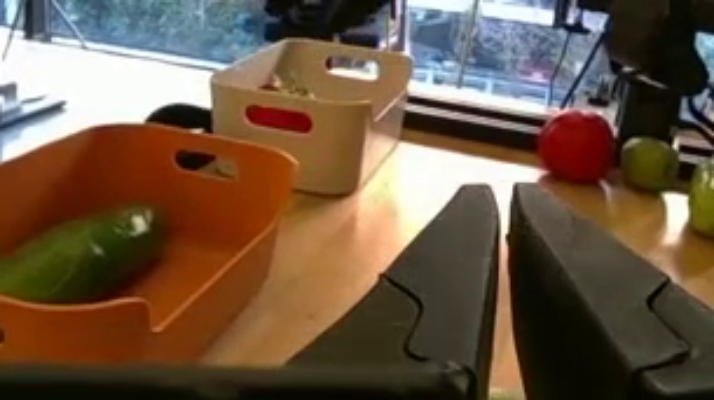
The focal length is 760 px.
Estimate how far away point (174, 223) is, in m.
0.496
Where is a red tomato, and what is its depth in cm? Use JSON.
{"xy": [574, 146], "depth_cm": 69.3}
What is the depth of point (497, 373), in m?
0.411
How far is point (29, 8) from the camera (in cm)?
363.1
